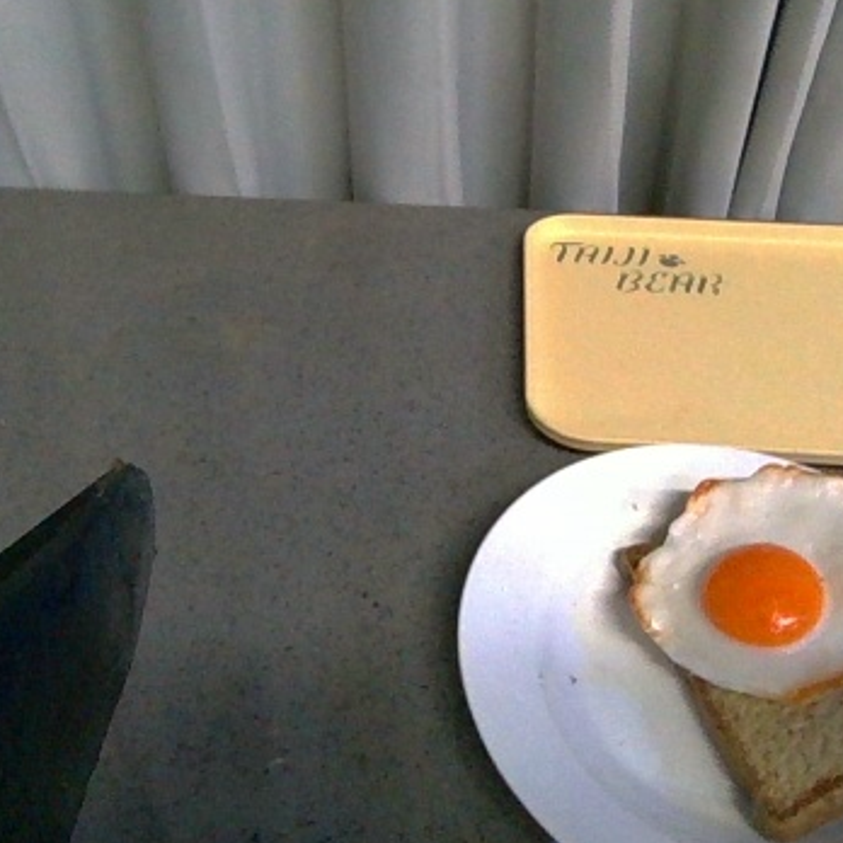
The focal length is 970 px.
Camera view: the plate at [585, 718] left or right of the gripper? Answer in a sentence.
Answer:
To reach the plate at [585, 718], the hand has to go right.
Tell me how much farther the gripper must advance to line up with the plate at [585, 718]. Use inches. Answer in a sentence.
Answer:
Looking down the gripper's axis, the fingertips are behind the plate at [585, 718] by 5.8 in.
